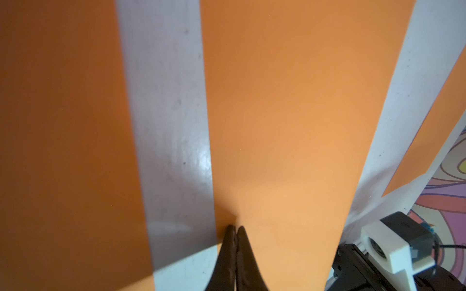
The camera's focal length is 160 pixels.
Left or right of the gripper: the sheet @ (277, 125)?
Right.

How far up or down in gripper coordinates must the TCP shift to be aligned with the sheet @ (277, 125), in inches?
Up by 2.4 in.

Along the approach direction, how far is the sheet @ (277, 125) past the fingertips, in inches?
0.4 in.

